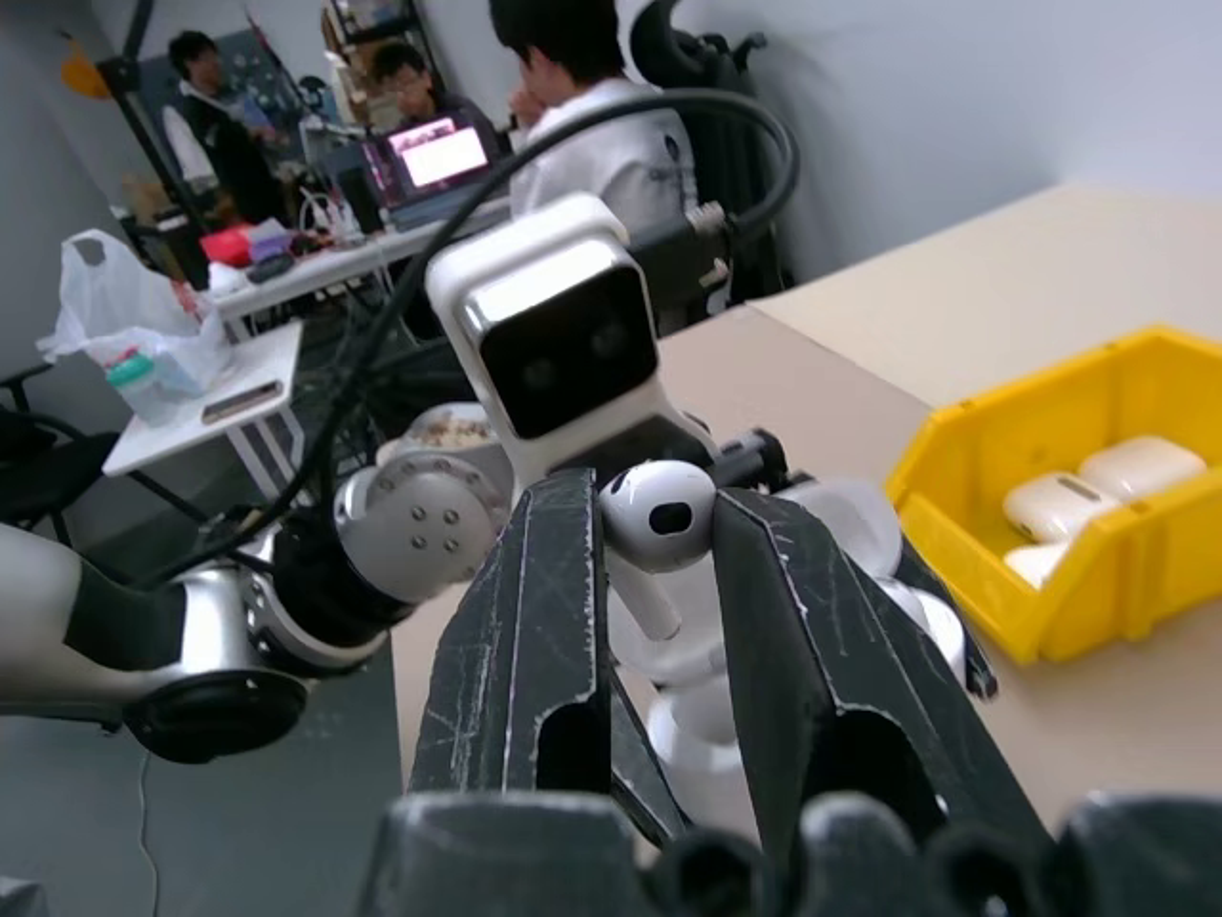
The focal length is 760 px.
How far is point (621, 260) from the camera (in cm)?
16.5
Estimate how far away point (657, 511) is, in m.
0.095
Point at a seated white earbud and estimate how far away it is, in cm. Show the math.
Location: (659, 505)
Edge pixels: (657, 463), (657, 572)
Size in pixels = 572 - 463 = 109 px
Actual size ≈ 1.4 cm
Distance = focal length × actual size / size in pixels = 760 × 1.4 / 109 = 9.8 cm
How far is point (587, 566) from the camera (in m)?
0.073
